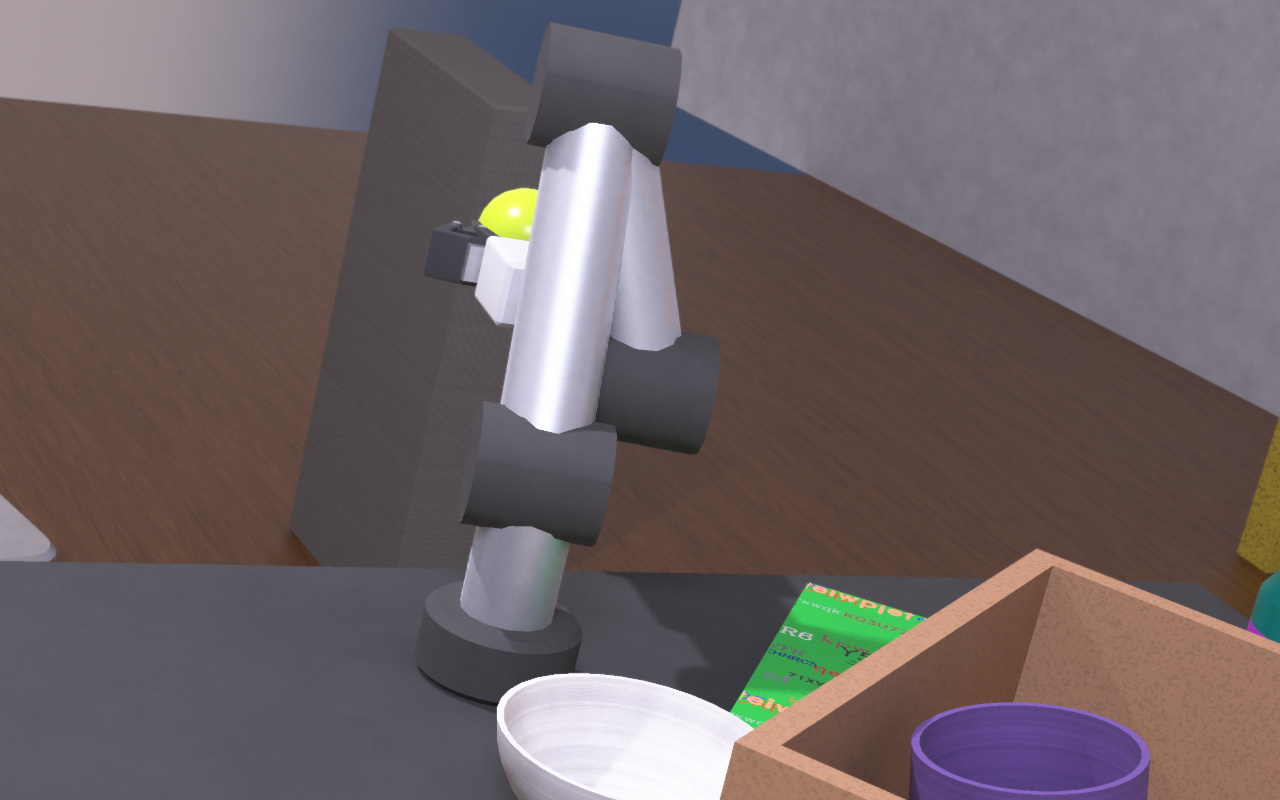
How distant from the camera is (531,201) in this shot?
5.411ft

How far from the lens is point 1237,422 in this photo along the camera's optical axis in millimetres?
5364

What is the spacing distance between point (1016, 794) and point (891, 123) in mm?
5246

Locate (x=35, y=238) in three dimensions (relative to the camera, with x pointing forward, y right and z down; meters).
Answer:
(4.798, -0.983, -0.263)

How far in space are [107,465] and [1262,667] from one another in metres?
2.884

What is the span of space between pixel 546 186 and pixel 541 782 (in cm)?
31.2

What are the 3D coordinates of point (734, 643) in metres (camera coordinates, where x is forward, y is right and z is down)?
(1.555, 0.050, 0.128)

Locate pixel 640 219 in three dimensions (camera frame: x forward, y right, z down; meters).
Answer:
(1.428, 0.000, -0.087)

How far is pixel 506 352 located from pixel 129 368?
3.232 ft

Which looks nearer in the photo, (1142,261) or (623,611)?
(623,611)

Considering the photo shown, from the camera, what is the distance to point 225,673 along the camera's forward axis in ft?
4.535

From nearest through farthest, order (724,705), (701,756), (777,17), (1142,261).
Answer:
(701,756) → (724,705) → (1142,261) → (777,17)

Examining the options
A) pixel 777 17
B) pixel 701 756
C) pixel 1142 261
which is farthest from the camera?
pixel 777 17

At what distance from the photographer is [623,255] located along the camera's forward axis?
1.429m

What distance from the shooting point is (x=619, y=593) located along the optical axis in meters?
1.584

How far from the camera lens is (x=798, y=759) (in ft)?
3.353

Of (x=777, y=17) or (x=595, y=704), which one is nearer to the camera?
(x=595, y=704)

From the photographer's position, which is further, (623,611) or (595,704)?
(623,611)

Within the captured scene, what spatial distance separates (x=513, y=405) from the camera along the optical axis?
140.2 centimetres

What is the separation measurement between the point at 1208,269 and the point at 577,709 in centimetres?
438.9

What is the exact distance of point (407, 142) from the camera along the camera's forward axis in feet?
11.823

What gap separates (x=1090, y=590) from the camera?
1.262 meters

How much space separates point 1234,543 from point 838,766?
146.24 inches
